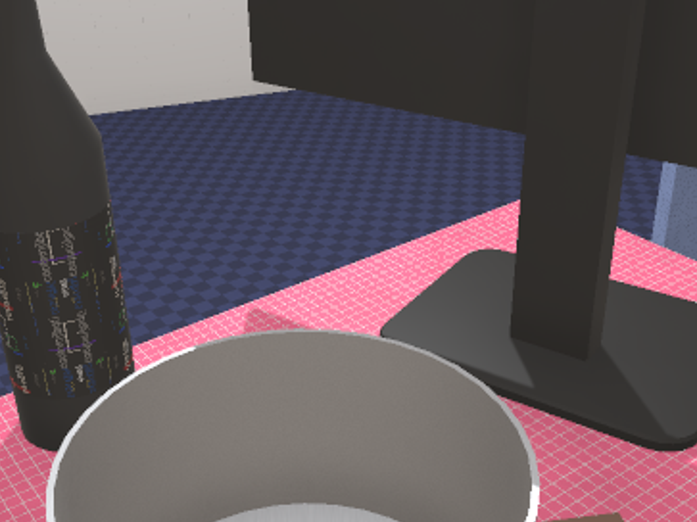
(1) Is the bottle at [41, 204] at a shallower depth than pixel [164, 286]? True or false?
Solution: true
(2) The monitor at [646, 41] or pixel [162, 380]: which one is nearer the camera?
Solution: pixel [162, 380]
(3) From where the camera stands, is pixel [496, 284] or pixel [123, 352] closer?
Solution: pixel [123, 352]
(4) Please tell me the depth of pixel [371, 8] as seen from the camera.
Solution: 65.1cm
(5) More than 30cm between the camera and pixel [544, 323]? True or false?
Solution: true
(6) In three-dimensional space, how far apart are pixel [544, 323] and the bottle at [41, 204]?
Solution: 33.5cm
